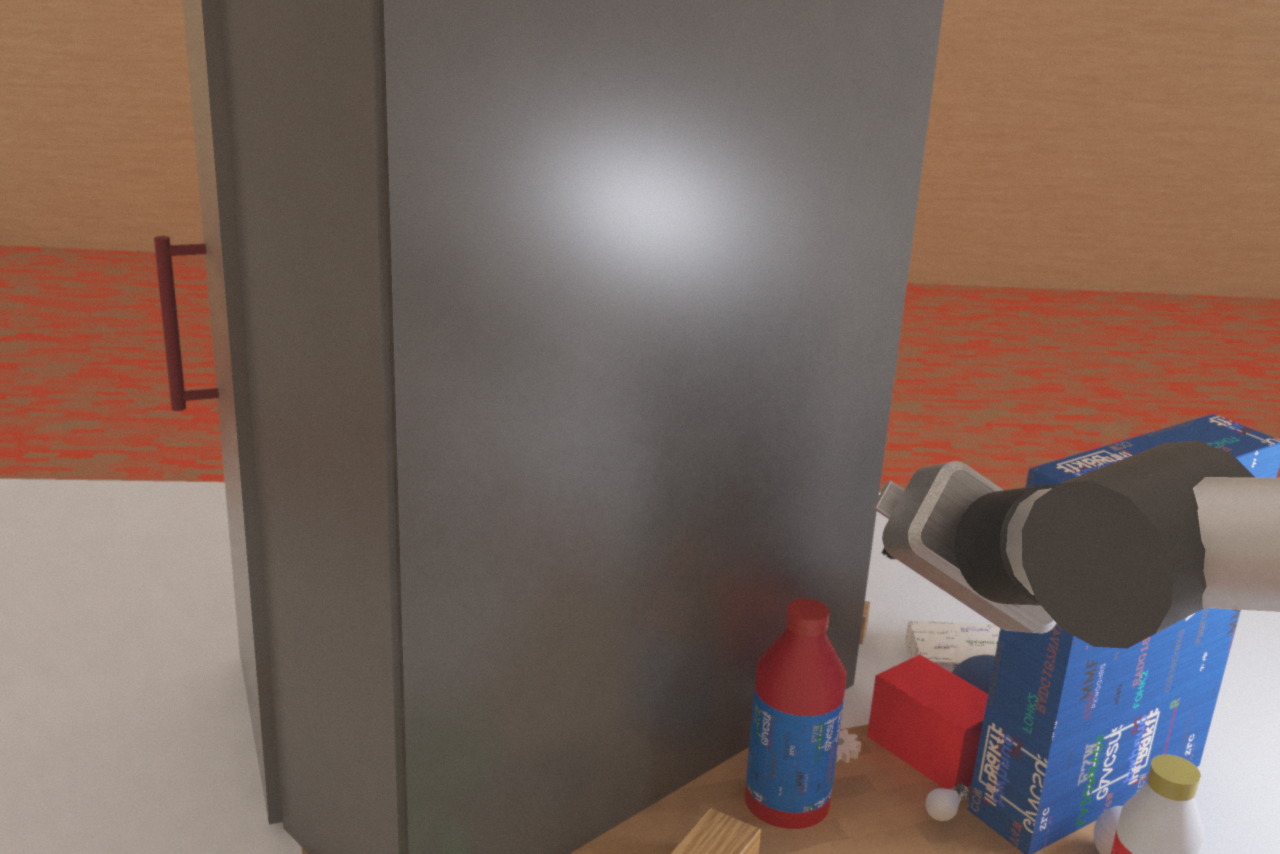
Prompt: Camera distance of the bulb located at (x=945, y=802)?
1: 22.0 cm
2: 46.3 cm
3: 205.0 cm
4: 97.4 cm
Response: 4

Prompt: Can you tell how far the bottle located at (x=796, y=722) is from the camera?
1: 864.5 cm
2: 411.5 cm
3: 93.3 cm
4: 195.9 cm
Response: 3

Prompt: From the camera, how far is the box located at (x=928, y=720)?
1: 211.6 cm
2: 914.9 cm
3: 440.0 cm
4: 101.8 cm
Response: 4

